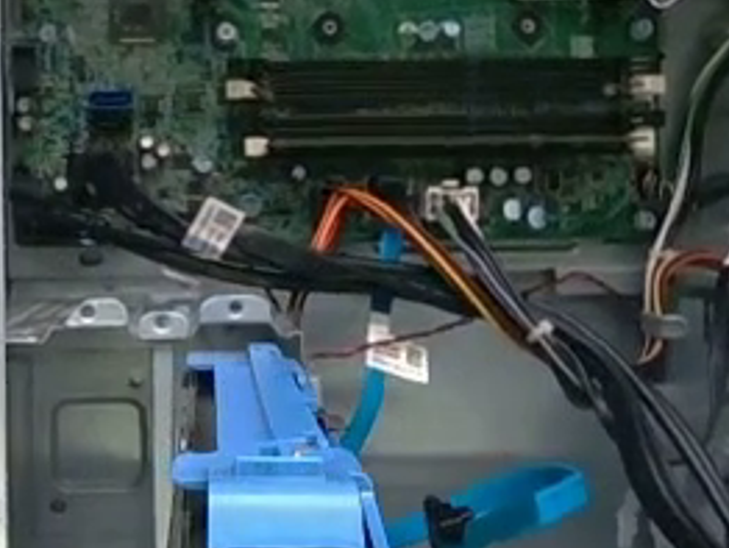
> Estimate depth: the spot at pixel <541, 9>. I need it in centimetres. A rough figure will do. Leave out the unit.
42
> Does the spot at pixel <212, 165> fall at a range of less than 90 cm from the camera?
Yep
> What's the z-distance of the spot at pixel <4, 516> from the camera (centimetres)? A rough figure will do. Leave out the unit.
26
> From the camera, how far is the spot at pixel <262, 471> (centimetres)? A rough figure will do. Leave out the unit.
14
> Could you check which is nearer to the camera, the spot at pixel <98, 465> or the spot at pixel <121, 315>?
spot at pixel <121, 315>
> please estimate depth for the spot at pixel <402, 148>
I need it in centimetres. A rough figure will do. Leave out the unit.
41
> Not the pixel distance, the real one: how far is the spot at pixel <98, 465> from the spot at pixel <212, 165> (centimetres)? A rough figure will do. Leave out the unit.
12
